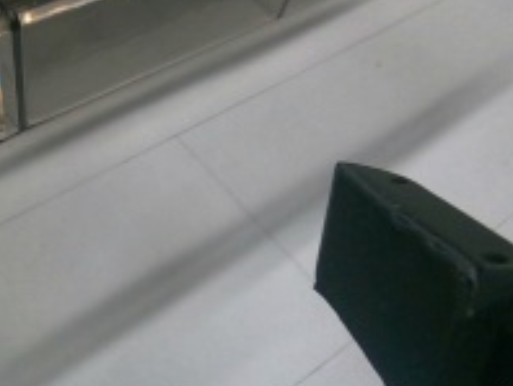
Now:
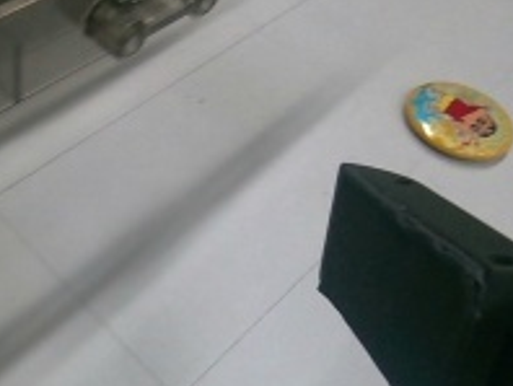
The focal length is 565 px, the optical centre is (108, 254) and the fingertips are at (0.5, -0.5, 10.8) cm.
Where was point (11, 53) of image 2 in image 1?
out of view
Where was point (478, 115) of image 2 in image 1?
out of view
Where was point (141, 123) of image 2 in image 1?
[322, 79]
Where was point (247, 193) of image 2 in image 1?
[425, 155]
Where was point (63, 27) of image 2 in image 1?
out of view
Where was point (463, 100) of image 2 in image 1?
out of view
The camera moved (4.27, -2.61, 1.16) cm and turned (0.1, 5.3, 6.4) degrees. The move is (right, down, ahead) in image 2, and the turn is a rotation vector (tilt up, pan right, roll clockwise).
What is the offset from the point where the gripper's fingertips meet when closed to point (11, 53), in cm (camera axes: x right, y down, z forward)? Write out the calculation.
Same point in image 1: out of view, so can't triangulate
Estimated depth ≈ 11.6 cm
Right of the camera = (x − centre x) × depth / focal length = (11 − 108) × 11.6 / 565 = -2.0 cm
Down from the camera = (y − centre y) × depth / focal length = (53 − 254) × 11.6 / 565 = -4.1 cm
From the fingertips = (right, down, depth) − fingertips = (-2.0, -4.1, 11.6) − (0.5, -0.5, 10.8) = (-2.5, -3.6, 0.8) cm
Between the fingers? no
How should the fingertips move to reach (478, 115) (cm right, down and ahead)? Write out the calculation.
Same point in image 1: out of view, so can't triangulate
Estimated depth ≈ 23.0 cm
Right of the camera = (x − centre x) × depth / focal length = (478 − 108) × 23.0 / 565 = 15.1 cm
Down from the camera = (y − centre y) × depth / focal length = (115 − 254) × 23.0 / 565 = -5.7 cm
From the fingertips = (right, down, depth) − fingertips = (15.1, -5.7, 23.0) − (0.5, -0.5, 10.8) = (14.6, -5.2, 12.2) cm
Between the fingers? no
